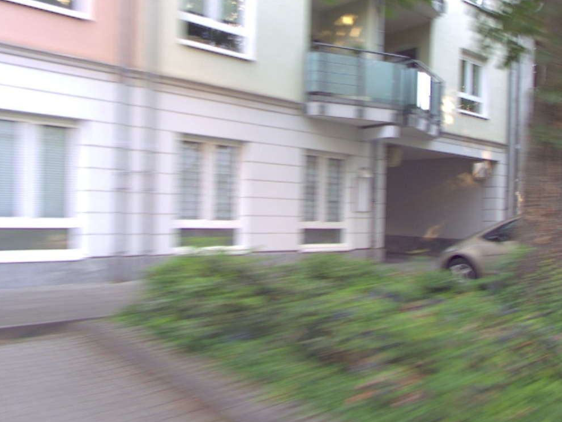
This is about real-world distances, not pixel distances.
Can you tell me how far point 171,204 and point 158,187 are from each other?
0.34m

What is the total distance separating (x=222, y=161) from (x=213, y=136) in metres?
0.47

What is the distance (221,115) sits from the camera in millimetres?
9838

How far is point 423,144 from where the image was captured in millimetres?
13562

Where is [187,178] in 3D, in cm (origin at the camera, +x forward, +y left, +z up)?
(965, 161, 53)

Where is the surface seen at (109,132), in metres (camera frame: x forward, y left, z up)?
(8.54, 2.61, 1.14)

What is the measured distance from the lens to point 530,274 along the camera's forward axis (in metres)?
4.76

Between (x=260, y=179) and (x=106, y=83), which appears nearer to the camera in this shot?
(x=106, y=83)

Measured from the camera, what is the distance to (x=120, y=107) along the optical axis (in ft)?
28.1

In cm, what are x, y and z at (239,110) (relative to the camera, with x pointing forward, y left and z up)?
(1009, 74, 174)

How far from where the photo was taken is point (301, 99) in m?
10.9

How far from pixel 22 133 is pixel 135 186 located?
5.82 ft

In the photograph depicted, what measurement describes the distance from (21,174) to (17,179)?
12 cm

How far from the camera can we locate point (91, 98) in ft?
27.4

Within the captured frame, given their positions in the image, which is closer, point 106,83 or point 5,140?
point 5,140

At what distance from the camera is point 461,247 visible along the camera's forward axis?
9.62m

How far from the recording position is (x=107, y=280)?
8.47m

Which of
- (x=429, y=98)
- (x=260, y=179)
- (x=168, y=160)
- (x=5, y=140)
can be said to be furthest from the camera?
(x=429, y=98)

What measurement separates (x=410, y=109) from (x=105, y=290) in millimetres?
7431

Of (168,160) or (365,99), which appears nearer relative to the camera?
(168,160)

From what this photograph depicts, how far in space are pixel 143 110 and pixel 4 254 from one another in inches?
115

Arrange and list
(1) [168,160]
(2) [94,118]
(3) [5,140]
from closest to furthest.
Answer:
(3) [5,140], (2) [94,118], (1) [168,160]

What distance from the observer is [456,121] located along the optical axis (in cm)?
1448
